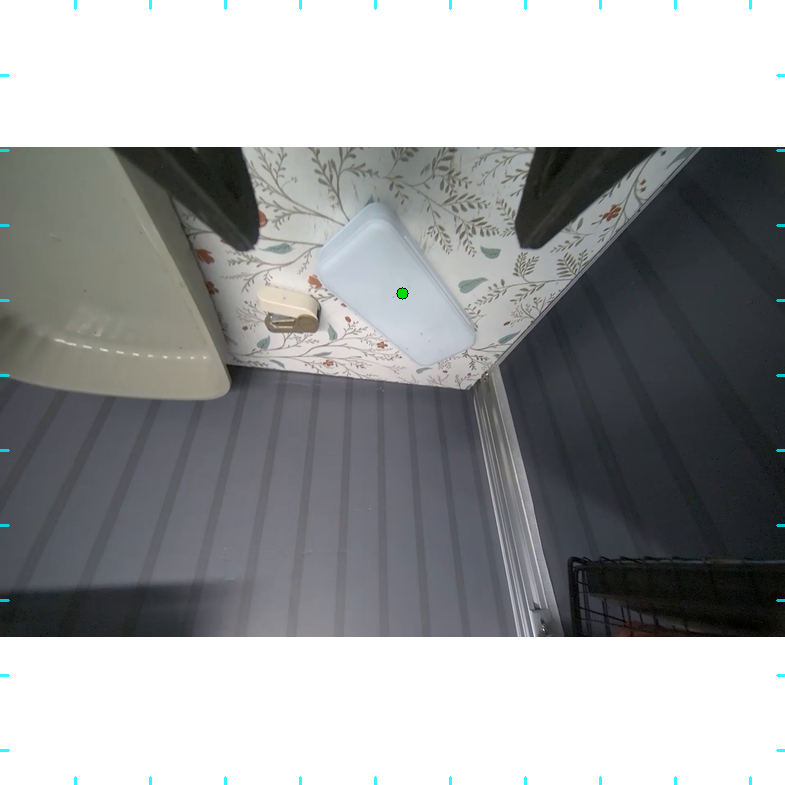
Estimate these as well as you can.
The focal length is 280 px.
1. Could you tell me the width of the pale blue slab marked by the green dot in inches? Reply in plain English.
The width of the pale blue slab marked by the green dot is 3.6 inches.
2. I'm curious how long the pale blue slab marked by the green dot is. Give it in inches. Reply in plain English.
The true length of the pale blue slab marked by the green dot, not its pixel size, is 7.7 inches.
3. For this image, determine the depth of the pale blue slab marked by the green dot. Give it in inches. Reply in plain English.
The pale blue slab marked by the green dot lies at roughly 11.1 inches from the camera.
